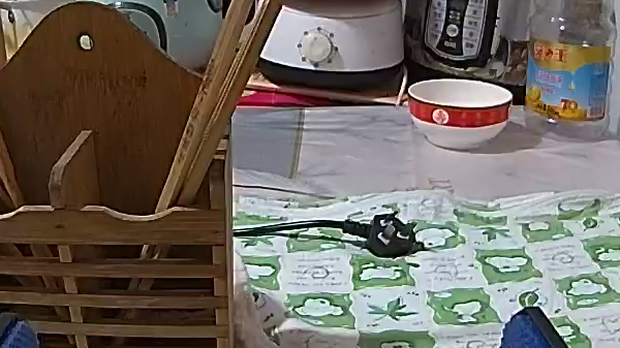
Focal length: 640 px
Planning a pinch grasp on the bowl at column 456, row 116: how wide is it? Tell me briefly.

Just about 10.9 centimetres.

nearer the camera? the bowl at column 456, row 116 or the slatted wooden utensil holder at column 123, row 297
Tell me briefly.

Pretty sure it's the slatted wooden utensil holder.

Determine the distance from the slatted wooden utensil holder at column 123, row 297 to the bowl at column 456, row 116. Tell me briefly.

They're about 47.3 centimetres apart.

